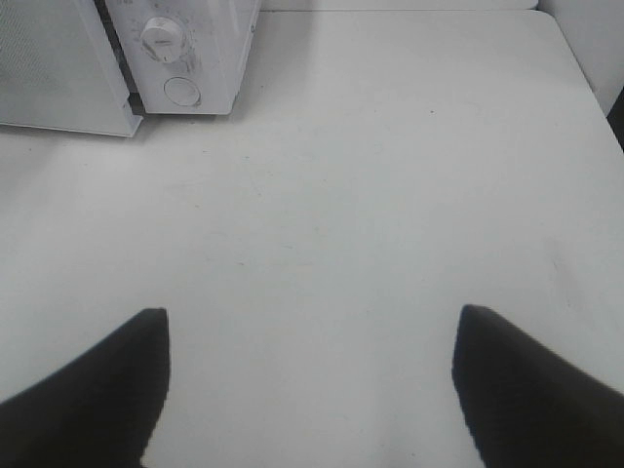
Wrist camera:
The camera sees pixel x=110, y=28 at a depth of 17.9 inches.
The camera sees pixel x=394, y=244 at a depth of 16.9 inches.
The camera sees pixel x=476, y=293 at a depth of 15.5 inches.
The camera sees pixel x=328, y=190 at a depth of 18.6 inches.
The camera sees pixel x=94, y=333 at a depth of 15.1 inches.
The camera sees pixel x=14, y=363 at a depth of 14.6 inches.
